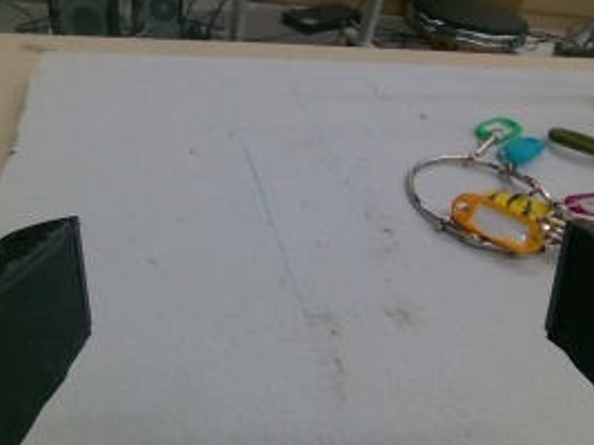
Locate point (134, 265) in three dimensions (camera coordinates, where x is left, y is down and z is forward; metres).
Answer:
(0.072, 0.019, 0.212)

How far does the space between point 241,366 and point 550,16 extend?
3026mm

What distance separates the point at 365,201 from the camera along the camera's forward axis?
0.28 metres

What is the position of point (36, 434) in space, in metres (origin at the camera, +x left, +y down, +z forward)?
(0.085, 0.069, 0.154)

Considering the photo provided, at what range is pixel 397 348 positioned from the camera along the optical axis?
205 millimetres

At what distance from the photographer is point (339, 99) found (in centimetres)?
36.7

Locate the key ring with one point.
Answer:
(492,216)

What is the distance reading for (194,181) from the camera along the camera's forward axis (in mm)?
263

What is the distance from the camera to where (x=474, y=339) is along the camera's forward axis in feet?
0.71

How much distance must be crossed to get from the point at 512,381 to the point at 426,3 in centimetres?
130.6

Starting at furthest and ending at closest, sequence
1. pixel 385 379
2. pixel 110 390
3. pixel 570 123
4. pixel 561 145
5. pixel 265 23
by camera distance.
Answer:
1. pixel 265 23
2. pixel 570 123
3. pixel 561 145
4. pixel 385 379
5. pixel 110 390

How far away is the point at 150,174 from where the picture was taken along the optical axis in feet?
0.86

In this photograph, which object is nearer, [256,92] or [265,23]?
[256,92]

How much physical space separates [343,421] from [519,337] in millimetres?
96

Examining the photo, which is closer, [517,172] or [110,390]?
[110,390]

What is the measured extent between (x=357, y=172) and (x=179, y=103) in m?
0.13

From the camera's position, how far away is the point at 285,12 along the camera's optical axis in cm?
231.5

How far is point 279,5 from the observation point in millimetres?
2448
